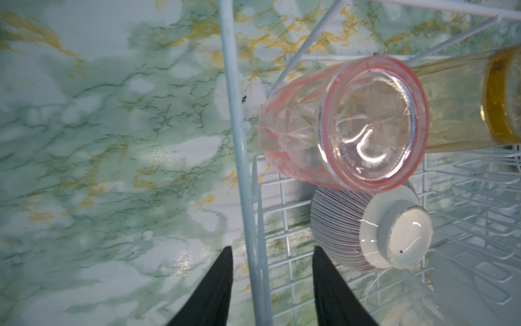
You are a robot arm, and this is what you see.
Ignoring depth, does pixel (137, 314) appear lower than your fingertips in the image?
Yes

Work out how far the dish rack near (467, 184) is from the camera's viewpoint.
30.3 centimeters

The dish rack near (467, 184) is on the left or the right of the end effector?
Right

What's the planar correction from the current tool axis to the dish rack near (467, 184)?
Right 32.7 centimeters, down 9.5 centimeters

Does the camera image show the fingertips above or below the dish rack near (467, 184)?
Below

